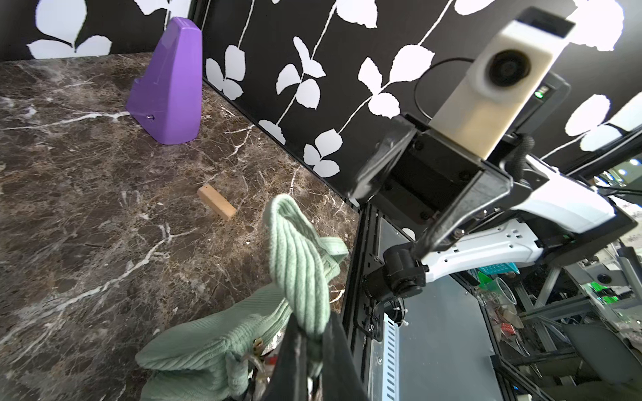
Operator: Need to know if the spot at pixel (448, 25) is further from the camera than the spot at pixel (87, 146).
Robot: Yes
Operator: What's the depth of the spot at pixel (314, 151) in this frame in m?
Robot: 0.757 m
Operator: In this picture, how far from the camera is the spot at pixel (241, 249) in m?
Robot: 0.411 m
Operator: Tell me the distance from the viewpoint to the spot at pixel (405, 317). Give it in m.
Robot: 0.558 m
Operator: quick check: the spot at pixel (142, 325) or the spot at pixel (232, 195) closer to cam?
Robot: The spot at pixel (142, 325)
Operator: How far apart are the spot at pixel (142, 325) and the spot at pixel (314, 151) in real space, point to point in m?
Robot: 0.596 m
